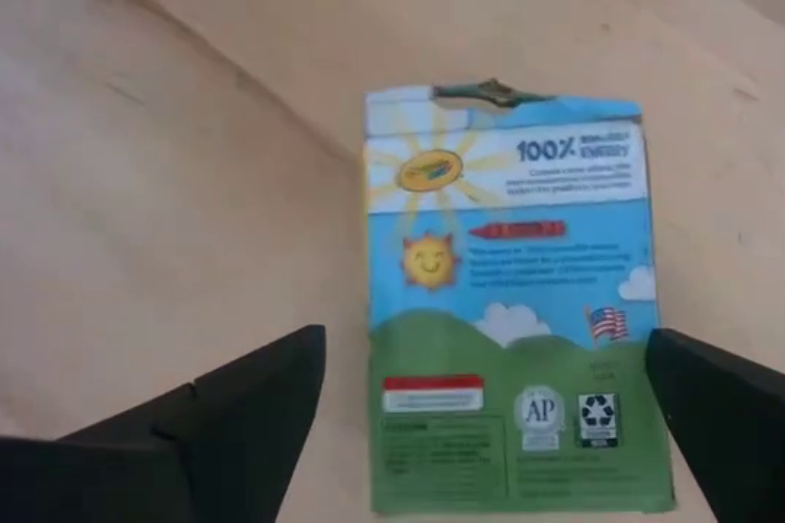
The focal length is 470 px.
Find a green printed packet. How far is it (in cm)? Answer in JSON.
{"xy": [518, 427], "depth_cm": 11.3}
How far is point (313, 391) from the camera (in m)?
0.097
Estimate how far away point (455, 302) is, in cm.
11.7
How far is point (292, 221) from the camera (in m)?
0.149
